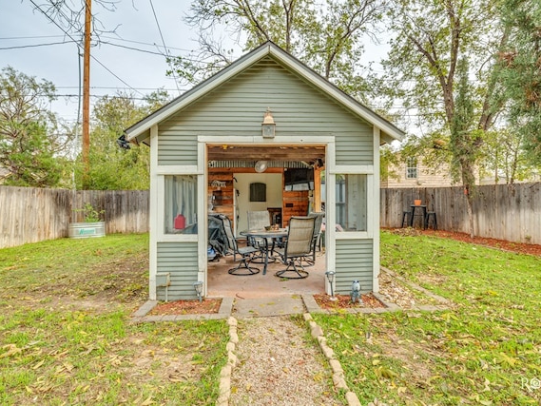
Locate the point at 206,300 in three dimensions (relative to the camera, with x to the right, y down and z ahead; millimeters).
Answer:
(-959, 1471, 4257)

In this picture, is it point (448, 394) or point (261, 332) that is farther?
point (261, 332)

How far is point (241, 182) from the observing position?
10.7 m

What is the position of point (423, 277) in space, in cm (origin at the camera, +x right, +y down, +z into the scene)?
(295, 143, 551)

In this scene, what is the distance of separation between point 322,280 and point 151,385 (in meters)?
3.47

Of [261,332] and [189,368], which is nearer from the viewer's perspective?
[189,368]

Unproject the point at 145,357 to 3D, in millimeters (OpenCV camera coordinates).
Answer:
(-1221, 1518, 2771)

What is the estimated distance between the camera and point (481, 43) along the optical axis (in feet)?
35.2

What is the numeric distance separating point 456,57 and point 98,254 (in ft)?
46.6

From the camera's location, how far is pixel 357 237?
177 inches

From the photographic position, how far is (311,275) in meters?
5.54

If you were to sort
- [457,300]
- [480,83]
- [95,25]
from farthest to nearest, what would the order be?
[480,83], [457,300], [95,25]

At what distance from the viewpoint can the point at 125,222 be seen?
11.9 metres

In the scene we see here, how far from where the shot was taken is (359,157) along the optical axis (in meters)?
4.48

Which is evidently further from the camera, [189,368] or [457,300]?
[457,300]

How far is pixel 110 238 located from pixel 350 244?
372 inches

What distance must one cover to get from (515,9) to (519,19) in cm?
28

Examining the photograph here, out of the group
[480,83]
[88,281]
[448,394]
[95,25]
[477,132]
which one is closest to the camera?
[448,394]

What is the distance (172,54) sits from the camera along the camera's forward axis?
1072cm

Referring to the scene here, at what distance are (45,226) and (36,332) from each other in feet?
26.5

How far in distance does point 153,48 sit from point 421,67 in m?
11.0

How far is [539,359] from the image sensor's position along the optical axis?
270 cm

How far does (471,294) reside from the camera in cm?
449
